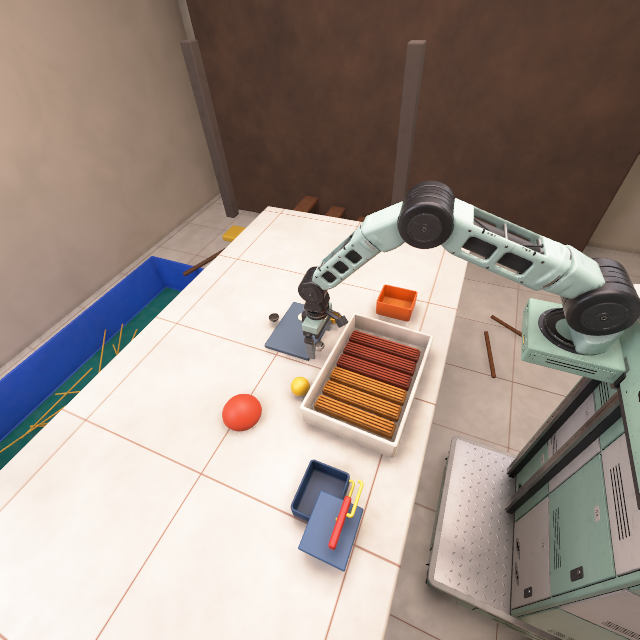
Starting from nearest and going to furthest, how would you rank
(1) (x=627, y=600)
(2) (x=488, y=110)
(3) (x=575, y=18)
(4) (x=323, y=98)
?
(1) (x=627, y=600)
(3) (x=575, y=18)
(2) (x=488, y=110)
(4) (x=323, y=98)

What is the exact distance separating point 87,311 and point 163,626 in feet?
6.159

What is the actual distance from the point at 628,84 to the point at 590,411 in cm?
186.1

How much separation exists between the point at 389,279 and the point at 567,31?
1632mm

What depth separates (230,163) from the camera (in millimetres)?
3053

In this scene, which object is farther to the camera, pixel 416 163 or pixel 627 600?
pixel 416 163

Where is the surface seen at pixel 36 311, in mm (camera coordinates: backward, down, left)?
(-2277, -55, 1831)

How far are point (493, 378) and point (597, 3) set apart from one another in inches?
72.72

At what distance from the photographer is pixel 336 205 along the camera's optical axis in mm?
2924

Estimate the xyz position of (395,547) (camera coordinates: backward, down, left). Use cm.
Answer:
(-74.5, 48.1, -15.9)

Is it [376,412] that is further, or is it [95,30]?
[95,30]

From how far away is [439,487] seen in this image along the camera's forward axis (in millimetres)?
1555

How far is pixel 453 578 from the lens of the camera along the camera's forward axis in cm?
120.0

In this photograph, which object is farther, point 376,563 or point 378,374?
point 378,374

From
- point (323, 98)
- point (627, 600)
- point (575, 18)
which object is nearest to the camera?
point (627, 600)

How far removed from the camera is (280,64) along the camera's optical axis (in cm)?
235.5

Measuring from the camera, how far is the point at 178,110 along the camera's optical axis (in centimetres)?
291.5

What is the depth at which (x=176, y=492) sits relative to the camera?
0.846m

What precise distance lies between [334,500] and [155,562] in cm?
40.1

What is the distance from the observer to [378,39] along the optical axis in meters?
2.055

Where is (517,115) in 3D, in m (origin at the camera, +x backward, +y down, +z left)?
(-2.043, -1.185, -1.144)

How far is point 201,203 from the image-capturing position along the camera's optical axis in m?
3.438

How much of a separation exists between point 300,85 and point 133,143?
130.1 cm
